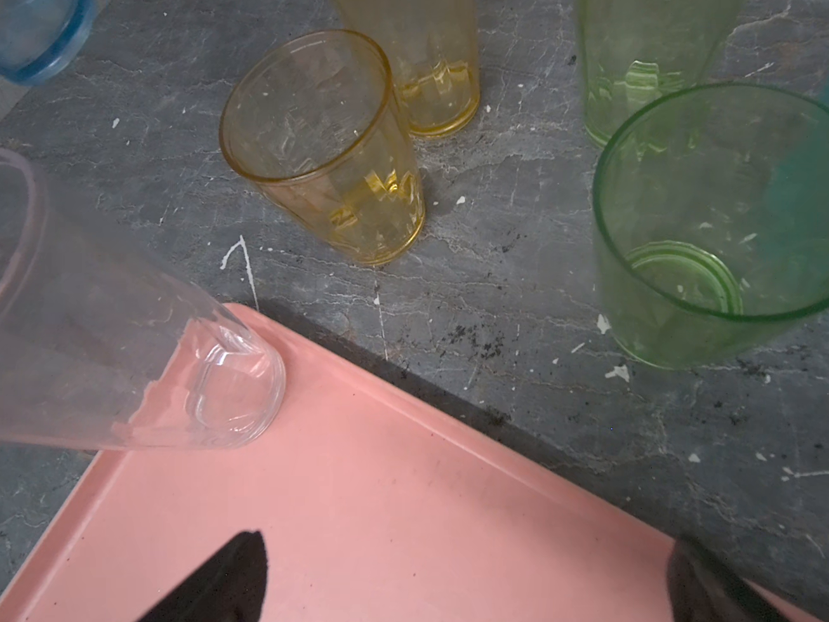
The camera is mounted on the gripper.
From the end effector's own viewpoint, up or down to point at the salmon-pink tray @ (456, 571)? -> Down.
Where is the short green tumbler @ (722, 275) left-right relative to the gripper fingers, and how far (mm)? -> Right: 130 millimeters.
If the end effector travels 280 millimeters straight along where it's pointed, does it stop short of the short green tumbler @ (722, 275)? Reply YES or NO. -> NO.
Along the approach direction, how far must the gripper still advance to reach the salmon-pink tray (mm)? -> 59 millimeters.
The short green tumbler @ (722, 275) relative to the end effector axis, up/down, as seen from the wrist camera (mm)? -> Up: 6 millimeters.
